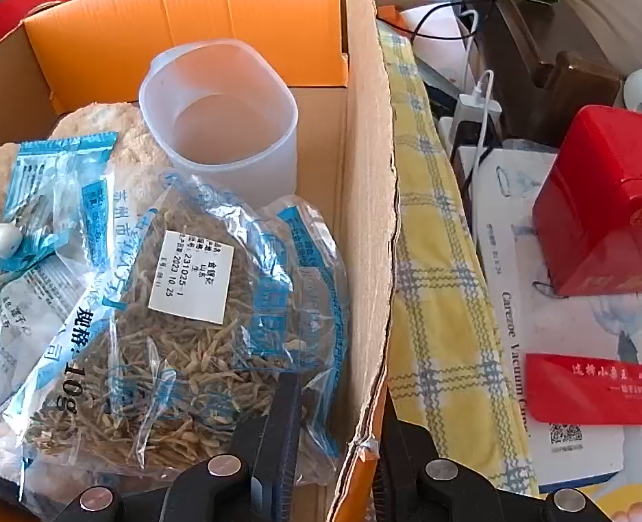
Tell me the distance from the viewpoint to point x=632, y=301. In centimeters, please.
26.1 centimeters

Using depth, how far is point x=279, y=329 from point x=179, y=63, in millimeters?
128 millimeters

